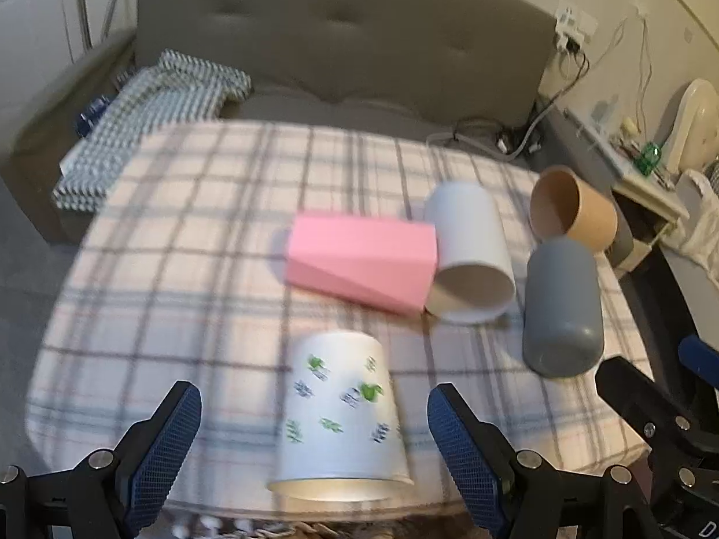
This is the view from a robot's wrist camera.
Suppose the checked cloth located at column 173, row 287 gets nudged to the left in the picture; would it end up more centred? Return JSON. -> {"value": "no"}
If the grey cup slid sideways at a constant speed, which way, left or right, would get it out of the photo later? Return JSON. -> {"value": "left"}
